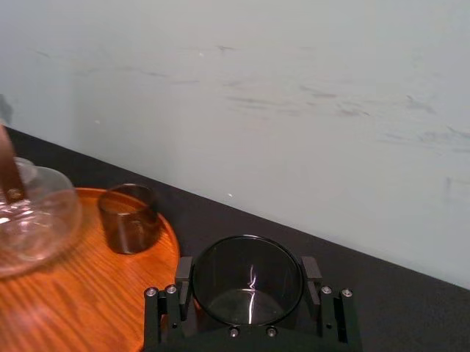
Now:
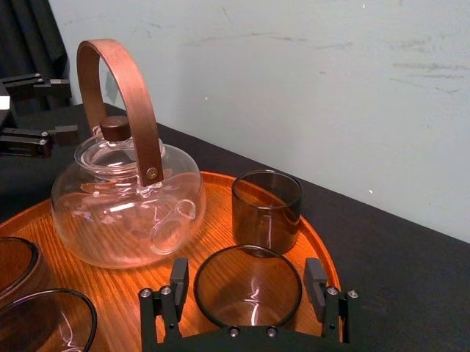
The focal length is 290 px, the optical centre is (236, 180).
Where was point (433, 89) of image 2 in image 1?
[253, 116]
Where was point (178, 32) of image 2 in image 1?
[63, 61]
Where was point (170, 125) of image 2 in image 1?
[66, 145]
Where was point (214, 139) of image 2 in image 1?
[108, 157]
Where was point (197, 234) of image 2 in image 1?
[73, 241]
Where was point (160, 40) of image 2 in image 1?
[48, 67]
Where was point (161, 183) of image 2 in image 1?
[27, 201]
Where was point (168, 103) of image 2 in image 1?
[62, 125]
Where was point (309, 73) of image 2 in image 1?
[173, 102]
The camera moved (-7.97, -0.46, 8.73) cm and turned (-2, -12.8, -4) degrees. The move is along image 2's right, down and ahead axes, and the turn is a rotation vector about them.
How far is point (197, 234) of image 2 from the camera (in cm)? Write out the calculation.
In image 1: (73, 241)
Lens distortion: small
With the camera's turn undone = (73, 241) rotated by (2, 12.8, 4) degrees = (147, 217)
Shift in x = 147 − 197 = -50 px
Pixels from centre = 147 − 236 = -89 px
Depth = (focal length × move right − pixels from centre × move ahead) ÷ shift = (290 × (-7.97) − (-89) × 8.73) ÷ (-50) = (-2311.3 − (-776.97)) ÷ (-50) = -1534.33 ÷ (-50) = 30.7 cm
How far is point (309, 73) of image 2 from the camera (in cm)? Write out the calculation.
In image 1: (173, 102)
Lens distortion: small
With the camera's turn undone = (173, 102) rotated by (2, 12.8, 4) degrees = (244, 91)
Shift in x = 244 − 309 = -65 px
Pixels from centre = 244 − 236 = 8 px
Depth = (focal length × move right − pixels from centre × move ahead) ÷ shift = (290 × (-7.97) − 8 × 8.73) ÷ (-65) = (-2311.3 − 69.84) ÷ (-65) = -2381.14 ÷ (-65) = 36.6 cm
